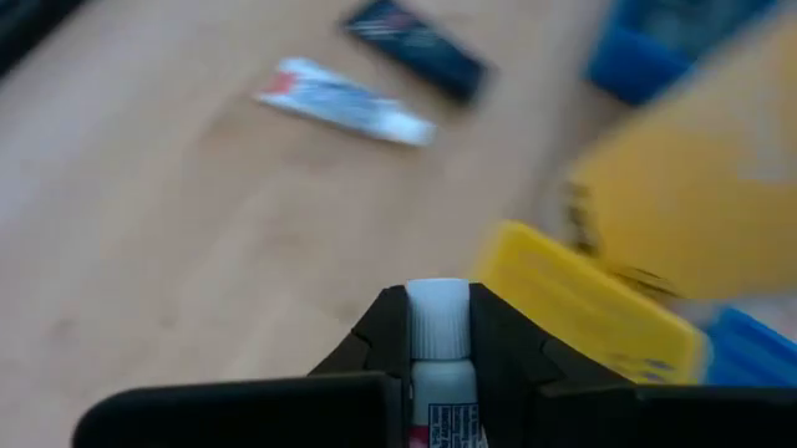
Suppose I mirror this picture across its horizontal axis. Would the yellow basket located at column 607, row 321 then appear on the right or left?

right

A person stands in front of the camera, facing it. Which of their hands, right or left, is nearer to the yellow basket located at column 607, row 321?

left

